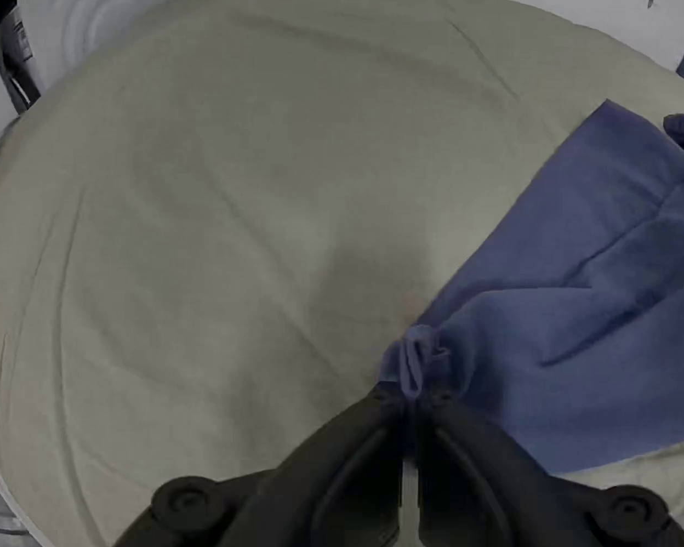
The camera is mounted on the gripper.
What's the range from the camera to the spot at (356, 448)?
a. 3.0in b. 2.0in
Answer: a
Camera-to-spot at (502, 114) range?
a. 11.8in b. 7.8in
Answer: b
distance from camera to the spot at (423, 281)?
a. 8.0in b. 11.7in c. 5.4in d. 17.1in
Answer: c
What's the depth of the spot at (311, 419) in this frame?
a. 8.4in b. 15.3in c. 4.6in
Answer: c
